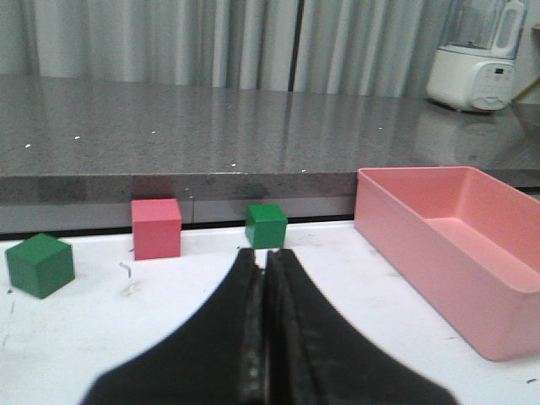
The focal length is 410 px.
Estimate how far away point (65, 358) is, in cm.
39.0
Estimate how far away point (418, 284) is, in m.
0.538
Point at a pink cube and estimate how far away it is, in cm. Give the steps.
Position in the image: (156, 218)
Opposite edges: (155, 199), (158, 258)
Apparent span = √((158 - 155)² + (258 - 199)²) = 59 px
True span ≈ 8.0 cm
Depth = focal length · true span / apparent span = 410 · 8.0 / 59 = 55.6 cm
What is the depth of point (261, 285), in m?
0.113
